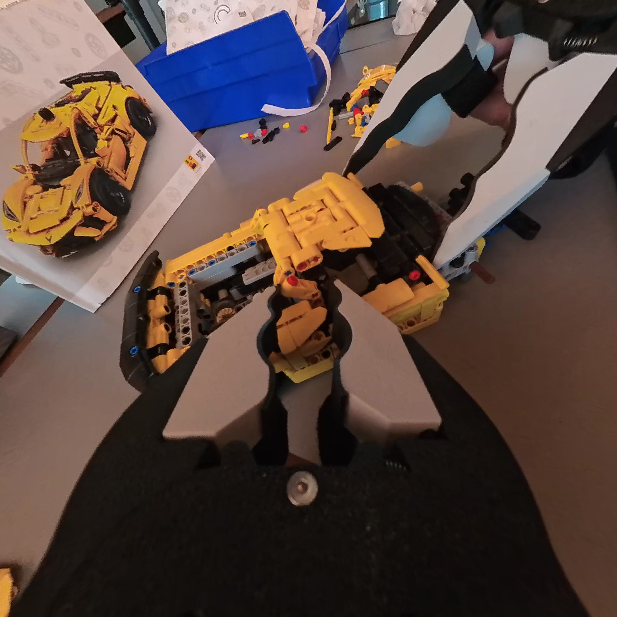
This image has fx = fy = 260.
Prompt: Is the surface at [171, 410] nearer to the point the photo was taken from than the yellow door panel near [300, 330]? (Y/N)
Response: Y

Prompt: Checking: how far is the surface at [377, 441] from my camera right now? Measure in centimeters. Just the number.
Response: 6.6

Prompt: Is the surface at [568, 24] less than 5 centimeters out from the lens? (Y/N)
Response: N

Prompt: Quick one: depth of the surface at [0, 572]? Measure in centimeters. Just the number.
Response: 15.9

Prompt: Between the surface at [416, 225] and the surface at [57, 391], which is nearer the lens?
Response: surface at [416, 225]

